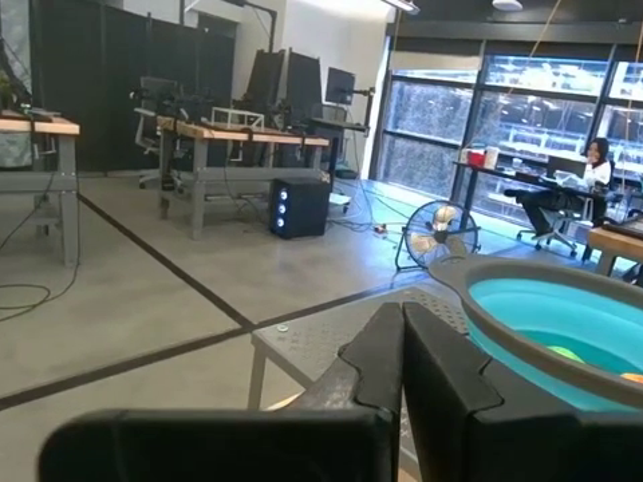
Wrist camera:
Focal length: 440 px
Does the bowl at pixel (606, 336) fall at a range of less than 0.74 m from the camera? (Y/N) Y
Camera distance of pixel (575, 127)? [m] About 3.89 m
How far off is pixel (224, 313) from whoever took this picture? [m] About 2.43 m
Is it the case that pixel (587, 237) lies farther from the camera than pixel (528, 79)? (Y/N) N
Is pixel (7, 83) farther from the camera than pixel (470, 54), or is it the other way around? Pixel (470, 54)
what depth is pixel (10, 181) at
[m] About 2.65 m
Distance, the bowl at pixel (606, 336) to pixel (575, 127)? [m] About 4.32 m
